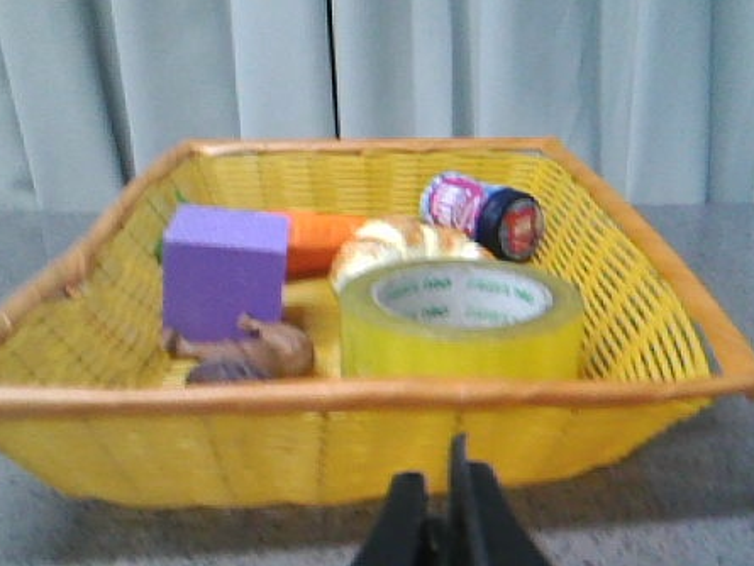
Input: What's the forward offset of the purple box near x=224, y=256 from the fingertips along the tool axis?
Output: Roughly 0.304 metres ahead of the tips.
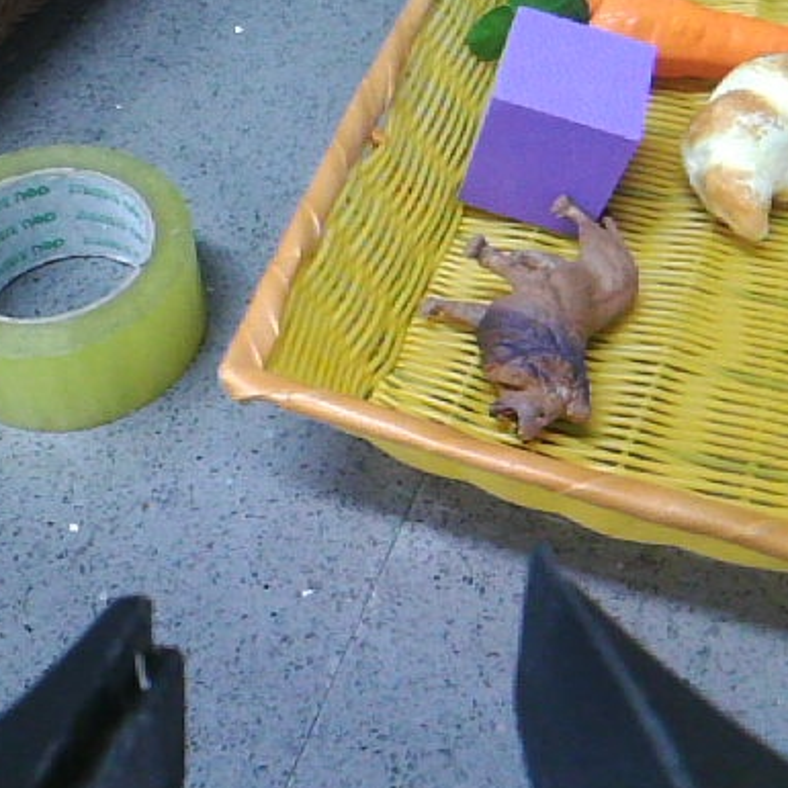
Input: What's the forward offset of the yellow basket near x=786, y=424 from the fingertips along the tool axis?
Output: Roughly 0.250 metres ahead of the tips.
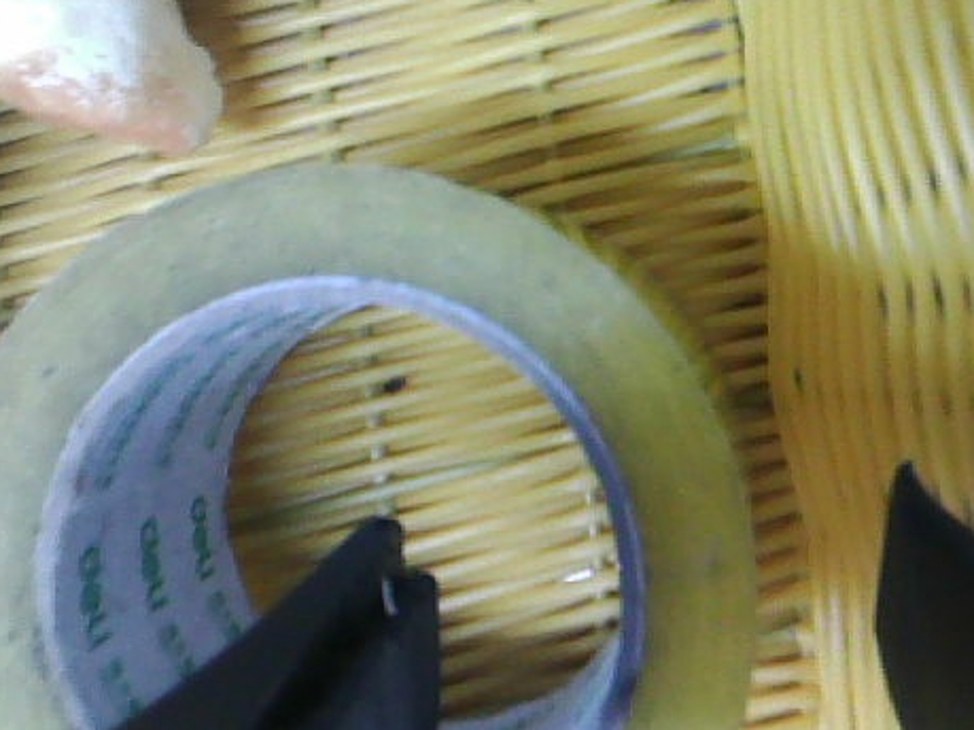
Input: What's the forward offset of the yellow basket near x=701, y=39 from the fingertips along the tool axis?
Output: Roughly 0.089 metres ahead of the tips.
